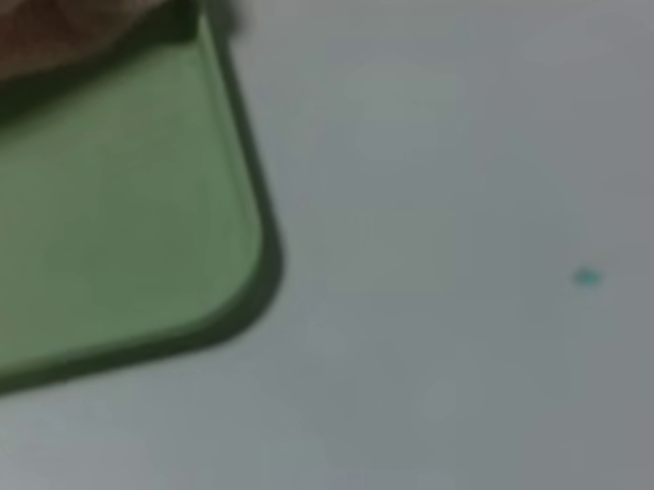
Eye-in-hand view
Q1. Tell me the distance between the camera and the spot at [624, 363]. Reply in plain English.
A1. I'd estimate 365 mm.

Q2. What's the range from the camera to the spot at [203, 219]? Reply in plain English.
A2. Around 390 mm.

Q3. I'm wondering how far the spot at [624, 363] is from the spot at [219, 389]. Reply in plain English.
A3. Estimated: 121 mm.

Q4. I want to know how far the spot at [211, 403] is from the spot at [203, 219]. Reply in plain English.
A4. approx 62 mm

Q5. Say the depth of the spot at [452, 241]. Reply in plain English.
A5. Roughly 387 mm from the viewpoint.

